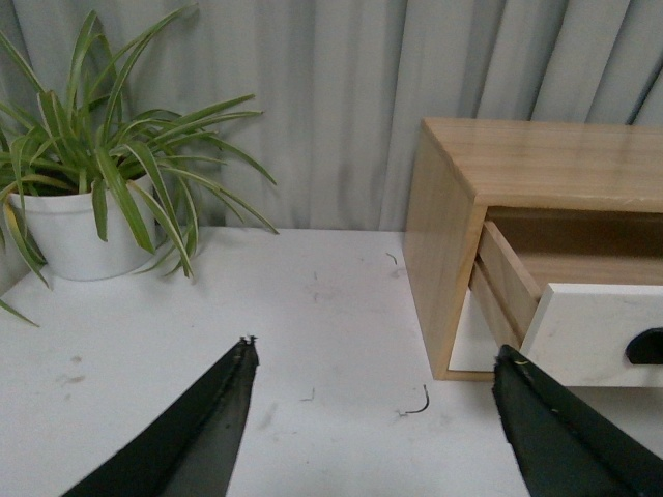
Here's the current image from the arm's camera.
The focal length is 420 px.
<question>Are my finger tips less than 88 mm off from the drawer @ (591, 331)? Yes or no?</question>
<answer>no</answer>
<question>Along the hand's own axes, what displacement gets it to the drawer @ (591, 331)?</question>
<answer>right: 147 mm, down: 93 mm, forward: 111 mm</answer>
